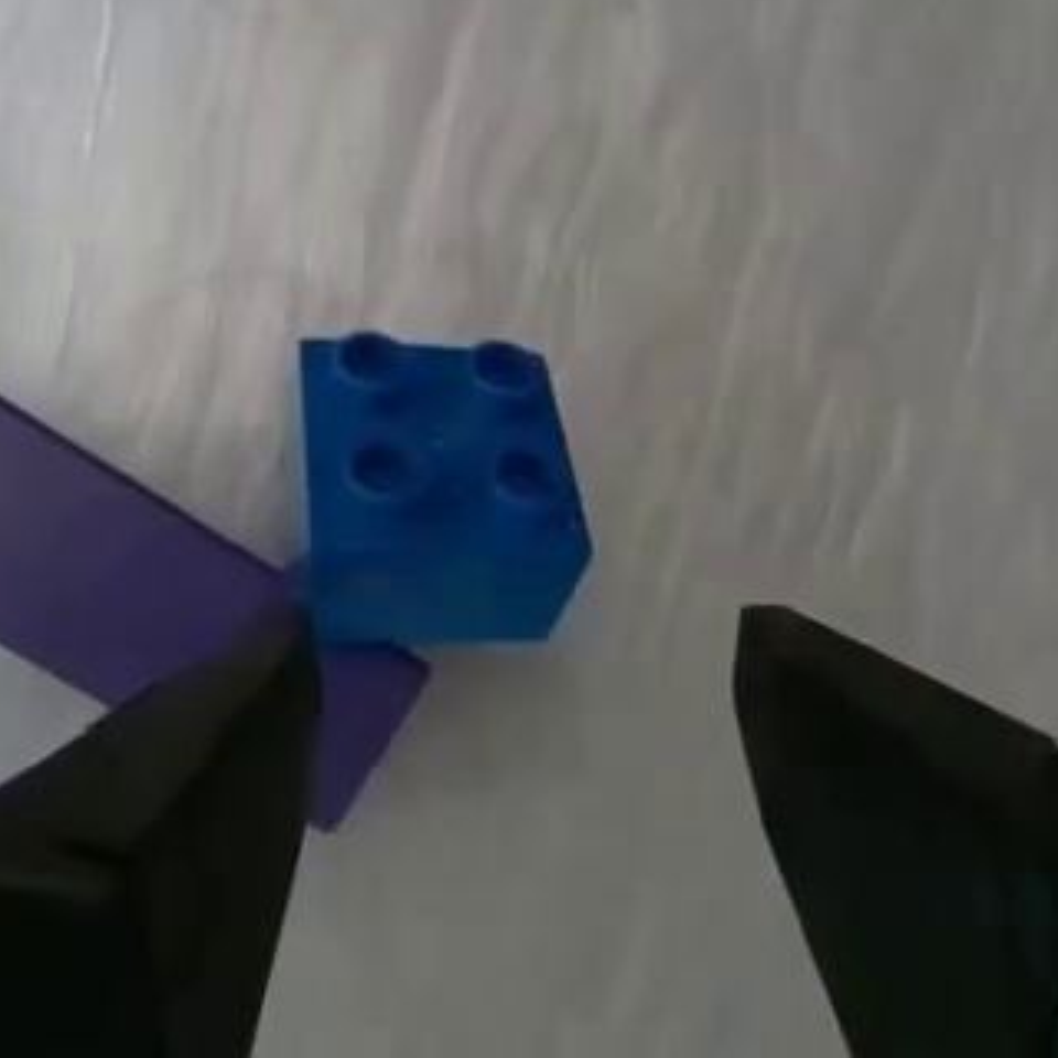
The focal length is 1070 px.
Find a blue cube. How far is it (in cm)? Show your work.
Position in the image: (441, 487)
Edges: (441, 348), (452, 642)
Span in pixels = √((452 − 441)² + (642 − 348)²) = 294 px
Physical span ≈ 3.5 cm
Distance from the camera = focal length × physical span / span in pixels = 1070 × 3.5 / 294 = 12.7 cm
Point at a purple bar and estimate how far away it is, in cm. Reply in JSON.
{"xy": [77, 570], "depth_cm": 12.5}
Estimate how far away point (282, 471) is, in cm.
14.8
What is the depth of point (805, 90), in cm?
16.9
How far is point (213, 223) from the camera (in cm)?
14.7
